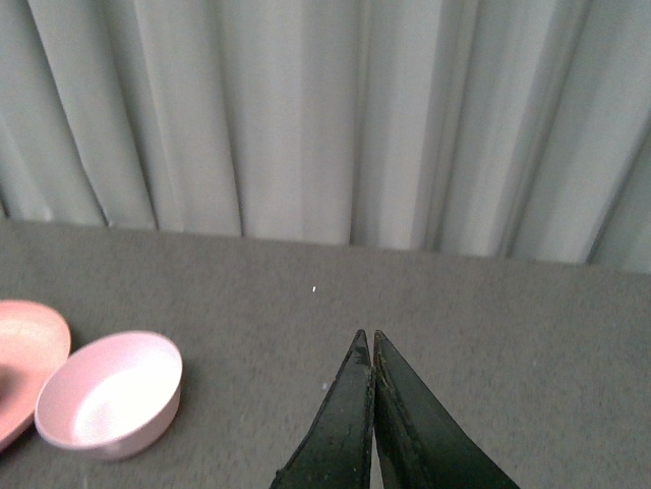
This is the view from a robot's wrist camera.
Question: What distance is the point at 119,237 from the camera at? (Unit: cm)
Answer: 65 centimetres.

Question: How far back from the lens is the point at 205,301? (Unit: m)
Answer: I'd say 0.53 metres.

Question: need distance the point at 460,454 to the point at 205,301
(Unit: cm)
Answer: My estimate is 50 centimetres.

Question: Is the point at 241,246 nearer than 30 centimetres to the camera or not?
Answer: no

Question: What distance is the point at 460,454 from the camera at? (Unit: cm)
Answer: Roughly 6 centimetres.

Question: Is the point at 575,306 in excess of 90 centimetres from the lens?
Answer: no

